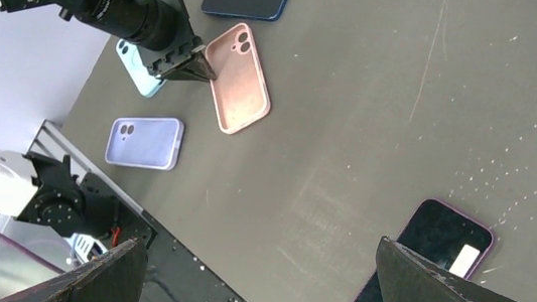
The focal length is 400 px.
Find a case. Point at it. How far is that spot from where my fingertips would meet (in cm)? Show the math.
Where the fingertips would meet: pixel (260, 247), depth ≈ 14.9 cm
Case: pixel (142, 142), depth ≈ 60.3 cm
Ahead = object depth - fingertip depth = 60.3 - 14.9 = 45.4 cm
Right of the fingertips ≈ -19.2 cm
Down from the fingertips ≈ -9.9 cm
Total distance = √(ahead² + right² + down²) = √(45.4² + (-19.2)² + (-9.9)²) = 50.3 cm
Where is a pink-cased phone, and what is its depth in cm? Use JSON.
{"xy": [241, 95], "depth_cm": 52.7}
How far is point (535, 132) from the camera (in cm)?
34.8
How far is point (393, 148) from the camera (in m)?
0.409
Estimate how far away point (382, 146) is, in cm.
41.6
